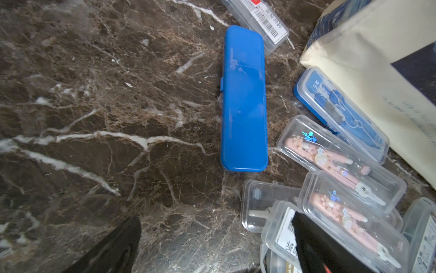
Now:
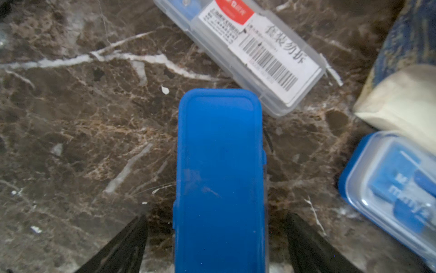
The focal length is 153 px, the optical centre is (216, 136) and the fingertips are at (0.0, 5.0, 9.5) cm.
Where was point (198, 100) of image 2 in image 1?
[236, 30]
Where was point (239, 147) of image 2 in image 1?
[255, 53]
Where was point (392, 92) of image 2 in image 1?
[313, 51]
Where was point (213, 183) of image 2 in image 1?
[243, 67]
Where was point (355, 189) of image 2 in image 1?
[300, 88]
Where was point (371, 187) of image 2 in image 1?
[306, 85]
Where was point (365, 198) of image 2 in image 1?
[304, 90]
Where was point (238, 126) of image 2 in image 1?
[255, 45]
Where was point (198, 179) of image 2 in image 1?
[236, 64]
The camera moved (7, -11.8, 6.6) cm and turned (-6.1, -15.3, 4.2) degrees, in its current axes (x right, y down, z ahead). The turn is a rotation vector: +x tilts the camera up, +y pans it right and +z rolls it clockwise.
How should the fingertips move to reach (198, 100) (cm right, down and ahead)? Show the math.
Same point in image 1: (236, 30)
Lens distortion: small, but non-square pixels can throw off triangulation
Estimated depth: about 8.7 cm
Right of the camera: about -1.0 cm
Down from the camera: about -1.9 cm
From the fingertips = (right, down, depth) - fingertips = (-1.0, -1.9, 8.7) - (0.0, 5.0, 9.5) = (-1.0, -6.9, -0.8) cm
Is that point where the fingertips would close? no
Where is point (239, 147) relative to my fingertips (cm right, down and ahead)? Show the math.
Same point in image 1: (255, 53)
Lens distortion: small, but non-square pixels can throw off triangulation
Estimated depth: about 8.4 cm
Right of the camera = (x - centre x) * depth / focal length = (239 - 216) * 8.4 / 153 = 1.3 cm
Down from the camera = (y - centre y) * depth / focal length = (147 - 136) * 8.4 / 153 = 0.6 cm
From the fingertips = (right, down, depth) - fingertips = (1.3, 0.6, 8.4) - (0.0, 5.0, 9.5) = (1.3, -4.4, -1.1) cm
Is that point where the fingertips would close? no
